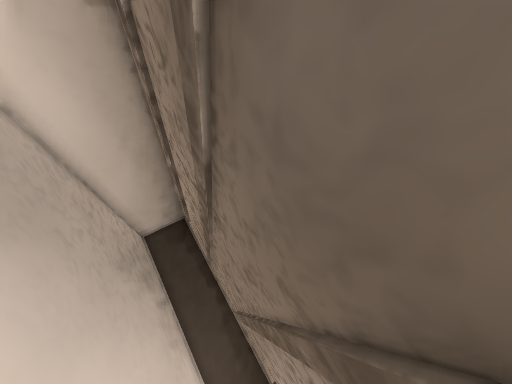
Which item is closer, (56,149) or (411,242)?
(411,242)

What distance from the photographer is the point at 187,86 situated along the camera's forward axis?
0.169m

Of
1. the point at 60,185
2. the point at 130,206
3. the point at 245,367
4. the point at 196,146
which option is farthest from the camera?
the point at 245,367

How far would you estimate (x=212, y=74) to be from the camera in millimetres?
143

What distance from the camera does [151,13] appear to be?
199mm

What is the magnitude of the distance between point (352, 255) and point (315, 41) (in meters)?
0.096

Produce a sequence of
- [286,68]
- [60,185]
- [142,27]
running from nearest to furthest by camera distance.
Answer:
[286,68], [142,27], [60,185]

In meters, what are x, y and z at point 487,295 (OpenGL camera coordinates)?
(0.069, -0.031, -0.057)

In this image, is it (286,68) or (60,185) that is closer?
(286,68)

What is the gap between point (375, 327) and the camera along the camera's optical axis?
4.17 inches

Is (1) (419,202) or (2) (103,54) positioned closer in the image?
(1) (419,202)

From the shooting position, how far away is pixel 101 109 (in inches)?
17.32

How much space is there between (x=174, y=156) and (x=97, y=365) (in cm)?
39.9

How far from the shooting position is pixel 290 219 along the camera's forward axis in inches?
5.30

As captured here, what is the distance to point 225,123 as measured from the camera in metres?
0.159

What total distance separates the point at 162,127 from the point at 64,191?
0.856 ft

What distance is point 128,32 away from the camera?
0.285 m

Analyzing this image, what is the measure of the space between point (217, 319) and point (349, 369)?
3.054ft

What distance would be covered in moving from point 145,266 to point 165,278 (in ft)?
0.576

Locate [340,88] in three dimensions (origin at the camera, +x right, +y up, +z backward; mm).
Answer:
(30, 37, -68)

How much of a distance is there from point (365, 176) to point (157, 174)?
2.495 feet

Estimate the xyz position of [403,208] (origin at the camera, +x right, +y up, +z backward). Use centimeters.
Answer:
(5.2, -0.6, -6.7)

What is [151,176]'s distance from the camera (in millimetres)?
702
